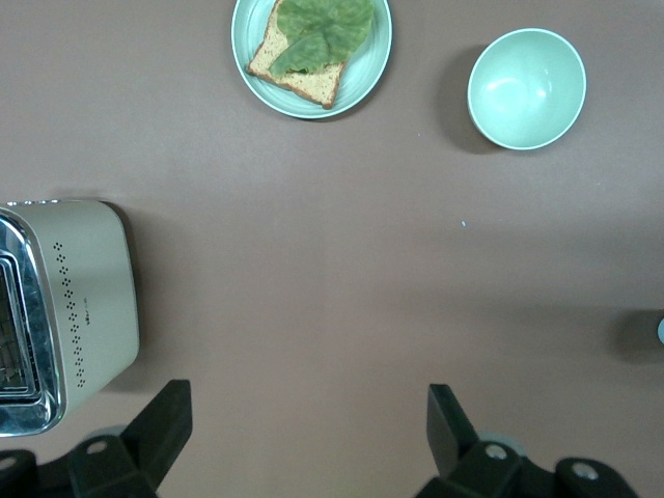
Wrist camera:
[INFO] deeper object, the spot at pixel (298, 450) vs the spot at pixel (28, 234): The spot at pixel (298, 450)
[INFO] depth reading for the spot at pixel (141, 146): 549 mm
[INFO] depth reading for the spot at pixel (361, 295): 571 mm
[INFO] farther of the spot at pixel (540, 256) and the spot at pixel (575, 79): The spot at pixel (540, 256)
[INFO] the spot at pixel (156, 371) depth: 607 mm
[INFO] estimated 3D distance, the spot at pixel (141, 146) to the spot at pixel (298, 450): 502 mm
